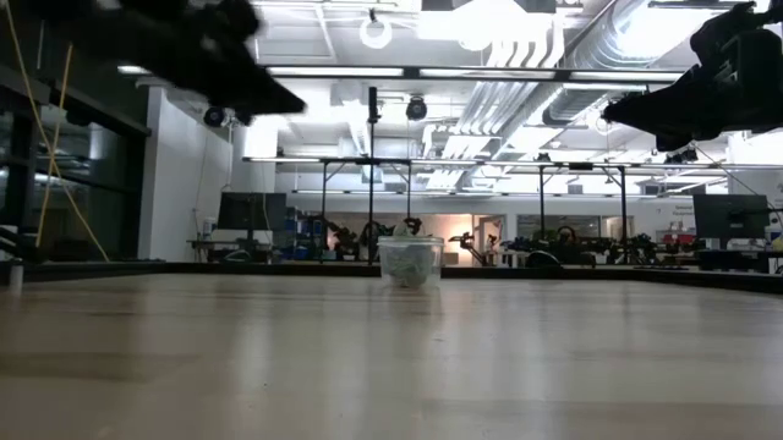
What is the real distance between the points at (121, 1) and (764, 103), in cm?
58.0
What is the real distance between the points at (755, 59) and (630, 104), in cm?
10.5
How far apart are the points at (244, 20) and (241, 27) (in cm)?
0.9
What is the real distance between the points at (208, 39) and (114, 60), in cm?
16.2
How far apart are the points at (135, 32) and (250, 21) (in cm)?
11.0
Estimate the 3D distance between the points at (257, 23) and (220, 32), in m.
0.061
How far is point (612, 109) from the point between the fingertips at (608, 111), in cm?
0.6
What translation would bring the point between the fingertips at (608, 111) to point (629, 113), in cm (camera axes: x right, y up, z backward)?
1.3, -0.5, 1.4
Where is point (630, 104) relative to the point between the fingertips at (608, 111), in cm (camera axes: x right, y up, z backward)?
1.4, 0.3, 1.4
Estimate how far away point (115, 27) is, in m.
0.387
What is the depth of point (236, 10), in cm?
40.0
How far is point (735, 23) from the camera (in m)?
0.357
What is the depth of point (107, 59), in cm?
40.8
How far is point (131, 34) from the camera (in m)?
0.388
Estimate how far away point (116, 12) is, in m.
0.390
